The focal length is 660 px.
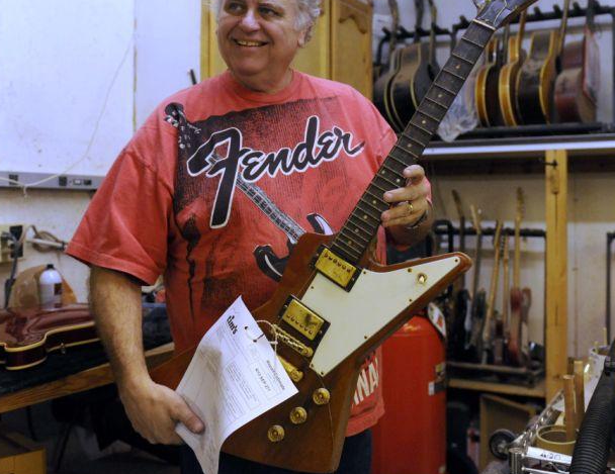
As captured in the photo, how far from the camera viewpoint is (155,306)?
1861 millimetres

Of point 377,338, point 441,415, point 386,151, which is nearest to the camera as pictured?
point 377,338

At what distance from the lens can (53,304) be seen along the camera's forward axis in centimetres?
184

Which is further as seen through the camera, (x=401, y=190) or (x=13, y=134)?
(x=13, y=134)

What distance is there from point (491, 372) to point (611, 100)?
4.34 feet

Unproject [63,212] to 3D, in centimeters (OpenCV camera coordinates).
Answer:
(-79, -8, 214)

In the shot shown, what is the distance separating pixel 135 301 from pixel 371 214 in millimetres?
435

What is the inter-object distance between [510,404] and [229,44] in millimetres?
2076

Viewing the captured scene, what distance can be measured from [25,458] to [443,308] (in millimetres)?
1831

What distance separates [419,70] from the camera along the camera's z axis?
288 cm

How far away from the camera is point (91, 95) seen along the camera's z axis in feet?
7.31

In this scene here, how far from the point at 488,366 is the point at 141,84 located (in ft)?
5.80

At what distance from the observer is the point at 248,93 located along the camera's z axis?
1263mm

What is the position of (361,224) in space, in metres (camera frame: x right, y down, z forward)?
(0.09, -0.02, 1.11)

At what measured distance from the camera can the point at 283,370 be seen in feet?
3.38

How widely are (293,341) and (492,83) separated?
2.02m

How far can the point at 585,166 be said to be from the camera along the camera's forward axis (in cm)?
299

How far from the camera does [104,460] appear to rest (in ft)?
7.17

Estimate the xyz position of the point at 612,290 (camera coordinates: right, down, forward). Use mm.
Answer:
(1368, 240, 2974)

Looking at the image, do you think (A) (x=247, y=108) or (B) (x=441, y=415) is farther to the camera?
(B) (x=441, y=415)

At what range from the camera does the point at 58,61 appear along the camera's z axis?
211cm

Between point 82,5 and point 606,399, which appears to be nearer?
point 606,399

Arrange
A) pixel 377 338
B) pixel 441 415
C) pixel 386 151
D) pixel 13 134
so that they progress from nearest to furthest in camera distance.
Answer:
pixel 377 338
pixel 386 151
pixel 13 134
pixel 441 415
